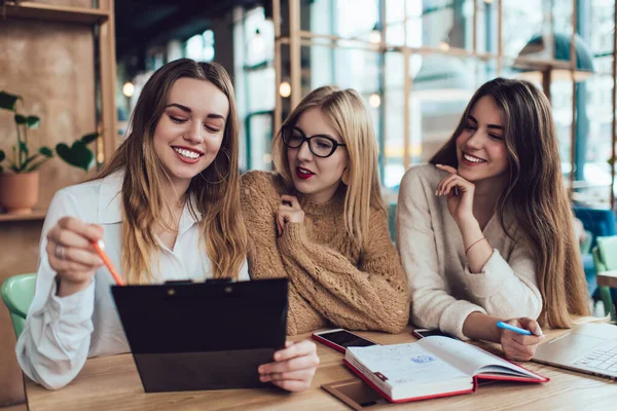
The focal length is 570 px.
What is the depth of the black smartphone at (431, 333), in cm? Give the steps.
Edges: (413, 336), (453, 336)
Actual span parallel to the image plane ≈ 11.8 cm
Span in pixels = 453 − 413 = 40 px
Depth = focal length × actual span ÷ span in pixels = 570 × 11.8 ÷ 40 = 168.2 cm
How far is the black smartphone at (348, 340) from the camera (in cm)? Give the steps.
Edges: (311, 335), (377, 344)
Actual span parallel to the image plane ≈ 18.4 cm
Span in pixels = √((377 − 311)² + (344 − 335)²) = 67 px
Depth = focal length × actual span ÷ span in pixels = 570 × 18.4 ÷ 67 = 156.5 cm
